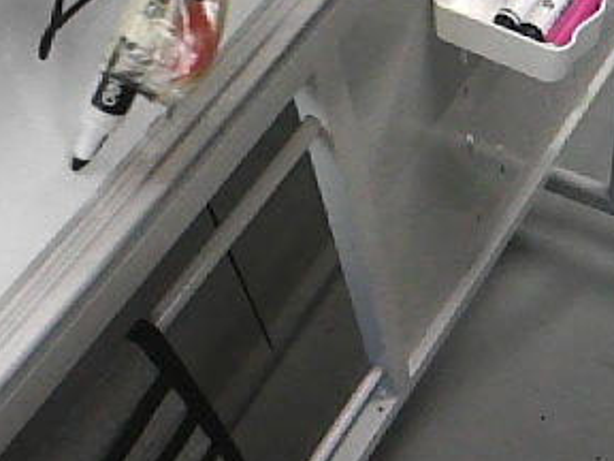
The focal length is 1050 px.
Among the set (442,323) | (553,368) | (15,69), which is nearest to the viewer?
(15,69)

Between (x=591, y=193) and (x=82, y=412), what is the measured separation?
0.899 m

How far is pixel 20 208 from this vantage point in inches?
13.46

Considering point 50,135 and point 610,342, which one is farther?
point 610,342

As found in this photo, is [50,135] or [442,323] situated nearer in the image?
[50,135]

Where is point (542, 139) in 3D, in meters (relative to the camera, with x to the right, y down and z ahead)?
(0.189, -0.073, 0.843)

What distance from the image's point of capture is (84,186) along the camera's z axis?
0.355 meters

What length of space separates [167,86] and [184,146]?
0.044 metres

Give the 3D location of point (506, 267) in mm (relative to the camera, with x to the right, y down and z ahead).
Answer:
(243, 45, 1269)

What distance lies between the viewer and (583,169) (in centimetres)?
125.5

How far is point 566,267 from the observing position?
4.116ft

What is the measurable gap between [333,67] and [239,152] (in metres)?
0.087

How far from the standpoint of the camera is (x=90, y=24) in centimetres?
35.5

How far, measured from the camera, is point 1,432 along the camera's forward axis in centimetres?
36.7

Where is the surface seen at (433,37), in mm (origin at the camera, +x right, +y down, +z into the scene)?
(72, -109, 600)

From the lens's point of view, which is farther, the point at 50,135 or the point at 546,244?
the point at 546,244

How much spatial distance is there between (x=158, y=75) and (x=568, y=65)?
300 millimetres

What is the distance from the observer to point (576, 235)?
4.193ft

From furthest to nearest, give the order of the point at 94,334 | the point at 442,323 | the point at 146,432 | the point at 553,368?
the point at 553,368
the point at 442,323
the point at 146,432
the point at 94,334

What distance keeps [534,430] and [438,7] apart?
0.684 meters

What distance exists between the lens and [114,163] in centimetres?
36.1

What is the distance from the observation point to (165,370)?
1.550 ft

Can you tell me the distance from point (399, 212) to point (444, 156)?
0.187ft
